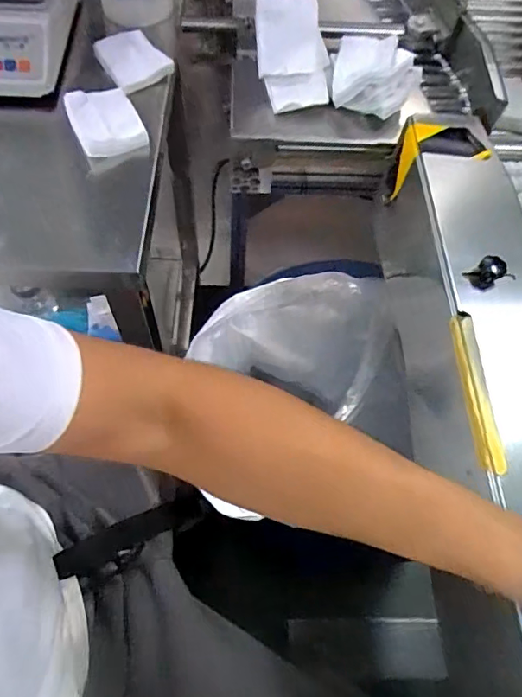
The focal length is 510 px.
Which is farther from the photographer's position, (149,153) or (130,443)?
(149,153)

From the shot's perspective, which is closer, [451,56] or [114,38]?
[114,38]

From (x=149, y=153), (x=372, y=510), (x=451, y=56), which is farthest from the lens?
(x=451, y=56)

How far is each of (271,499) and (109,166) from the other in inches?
16.06

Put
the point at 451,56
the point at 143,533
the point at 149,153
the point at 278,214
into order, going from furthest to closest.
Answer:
the point at 278,214 → the point at 451,56 → the point at 143,533 → the point at 149,153

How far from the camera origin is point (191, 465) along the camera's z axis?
340 millimetres

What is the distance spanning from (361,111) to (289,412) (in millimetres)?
468

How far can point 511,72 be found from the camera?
2.492ft

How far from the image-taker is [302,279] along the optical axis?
0.807m

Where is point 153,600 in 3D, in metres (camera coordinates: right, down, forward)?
(-0.128, 0.299, 0.596)

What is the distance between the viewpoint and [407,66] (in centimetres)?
62.4

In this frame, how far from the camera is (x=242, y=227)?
123.0 centimetres

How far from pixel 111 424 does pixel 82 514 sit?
353 millimetres

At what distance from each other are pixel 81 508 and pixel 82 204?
361 millimetres

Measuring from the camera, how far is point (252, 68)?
0.717m

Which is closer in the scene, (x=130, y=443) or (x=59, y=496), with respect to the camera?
(x=130, y=443)

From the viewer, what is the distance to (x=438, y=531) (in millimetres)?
292

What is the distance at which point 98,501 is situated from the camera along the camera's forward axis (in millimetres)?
632

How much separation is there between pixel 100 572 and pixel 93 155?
0.461 meters

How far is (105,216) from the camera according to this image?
528 mm

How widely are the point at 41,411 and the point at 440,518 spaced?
22.9cm

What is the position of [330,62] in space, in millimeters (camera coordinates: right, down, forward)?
(85, -353, 638)

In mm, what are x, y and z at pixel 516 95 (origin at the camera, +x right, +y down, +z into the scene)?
(373, -370, 766)
